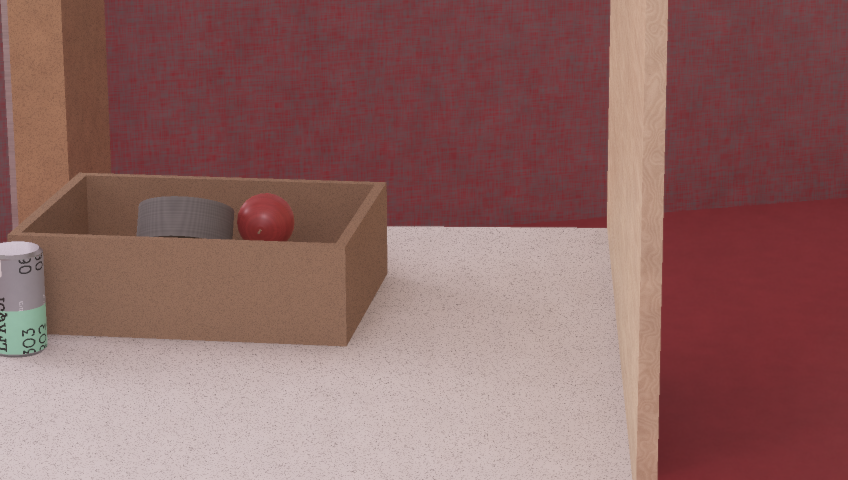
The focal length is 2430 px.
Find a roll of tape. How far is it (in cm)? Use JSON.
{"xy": [185, 218], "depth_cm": 284.4}
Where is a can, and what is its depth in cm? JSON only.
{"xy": [22, 300], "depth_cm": 276.3}
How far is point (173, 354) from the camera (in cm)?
279.1
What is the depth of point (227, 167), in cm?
592.7
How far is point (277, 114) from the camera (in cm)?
592.8
